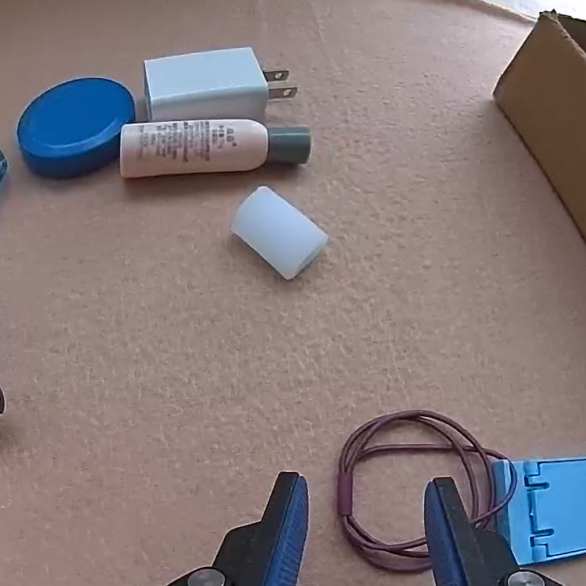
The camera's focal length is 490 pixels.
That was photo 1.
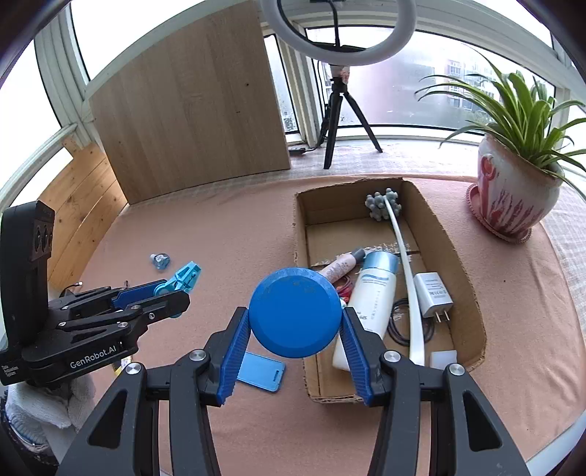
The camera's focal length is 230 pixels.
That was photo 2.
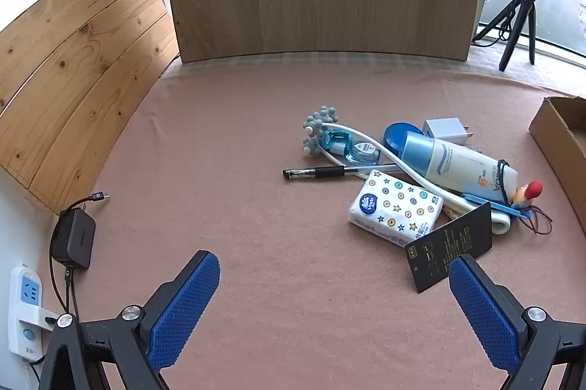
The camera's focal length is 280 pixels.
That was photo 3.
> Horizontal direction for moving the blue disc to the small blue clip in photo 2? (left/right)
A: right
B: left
B: left
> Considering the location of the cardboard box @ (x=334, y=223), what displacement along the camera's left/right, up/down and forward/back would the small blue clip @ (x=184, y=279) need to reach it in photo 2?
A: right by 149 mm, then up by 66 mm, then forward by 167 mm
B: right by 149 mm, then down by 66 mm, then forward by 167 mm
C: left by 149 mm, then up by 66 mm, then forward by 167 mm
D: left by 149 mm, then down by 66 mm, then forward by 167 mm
A: right by 149 mm, then up by 66 mm, then forward by 167 mm
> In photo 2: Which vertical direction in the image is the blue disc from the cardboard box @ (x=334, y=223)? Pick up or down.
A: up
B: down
B: down
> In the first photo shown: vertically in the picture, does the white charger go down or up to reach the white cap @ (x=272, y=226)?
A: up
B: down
B: down
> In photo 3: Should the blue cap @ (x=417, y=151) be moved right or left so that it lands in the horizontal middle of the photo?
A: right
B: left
B: left
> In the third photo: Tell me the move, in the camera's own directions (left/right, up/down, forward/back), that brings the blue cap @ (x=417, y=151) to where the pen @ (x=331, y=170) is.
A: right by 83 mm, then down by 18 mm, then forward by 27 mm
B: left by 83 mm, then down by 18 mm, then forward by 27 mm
B: left by 83 mm, then down by 18 mm, then forward by 27 mm
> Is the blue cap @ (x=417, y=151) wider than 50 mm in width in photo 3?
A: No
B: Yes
A: No
